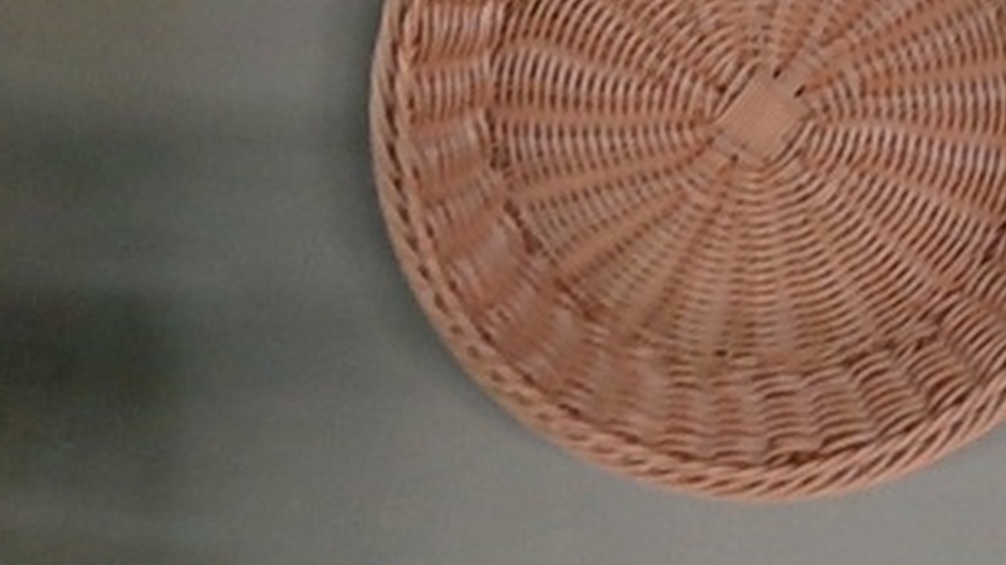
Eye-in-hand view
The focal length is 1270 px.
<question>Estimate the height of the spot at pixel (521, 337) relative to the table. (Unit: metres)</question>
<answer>around 0.038 m</answer>
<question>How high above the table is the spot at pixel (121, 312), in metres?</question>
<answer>around 0.000 m</answer>
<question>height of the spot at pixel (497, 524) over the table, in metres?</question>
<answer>around 0.000 m</answer>
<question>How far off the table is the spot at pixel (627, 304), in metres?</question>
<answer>around 0.016 m</answer>
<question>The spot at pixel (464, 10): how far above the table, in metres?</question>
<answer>around 0.032 m</answer>
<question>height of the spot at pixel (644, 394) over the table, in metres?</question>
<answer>around 0.031 m</answer>
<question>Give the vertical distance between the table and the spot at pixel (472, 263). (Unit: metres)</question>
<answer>around 0.037 m</answer>
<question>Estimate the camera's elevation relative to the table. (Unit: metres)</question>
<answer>around 0.526 m</answer>
